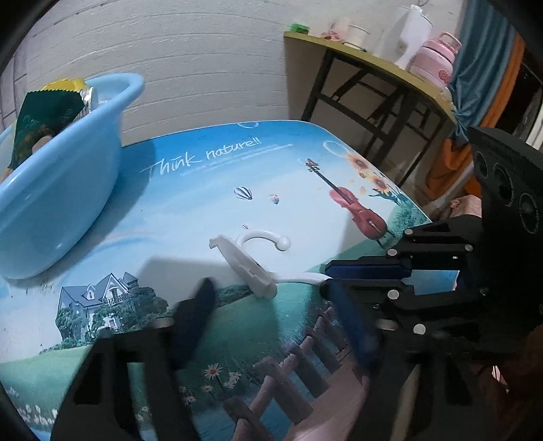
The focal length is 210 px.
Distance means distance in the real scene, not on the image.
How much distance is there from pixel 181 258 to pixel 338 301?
0.339 feet

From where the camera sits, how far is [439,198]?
1.185 meters

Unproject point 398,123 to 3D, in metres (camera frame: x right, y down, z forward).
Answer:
(0.402, -0.331, 0.517)

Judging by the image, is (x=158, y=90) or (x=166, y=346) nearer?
(x=166, y=346)

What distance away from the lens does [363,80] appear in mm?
633

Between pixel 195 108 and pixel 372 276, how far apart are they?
2.436ft

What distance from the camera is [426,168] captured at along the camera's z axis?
119.2cm

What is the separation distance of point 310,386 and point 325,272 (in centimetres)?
7.8

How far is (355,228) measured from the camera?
0.616 ft

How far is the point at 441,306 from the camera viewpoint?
6.9 centimetres

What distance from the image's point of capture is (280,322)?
0.389ft

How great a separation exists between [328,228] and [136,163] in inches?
8.17

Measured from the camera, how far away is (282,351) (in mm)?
107

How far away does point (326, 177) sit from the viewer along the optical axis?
0.771ft

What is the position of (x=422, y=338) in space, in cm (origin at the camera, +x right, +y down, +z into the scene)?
(5.9, 4.5, 5.8)

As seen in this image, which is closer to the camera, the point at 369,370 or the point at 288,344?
the point at 369,370

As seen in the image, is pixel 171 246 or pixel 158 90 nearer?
pixel 171 246
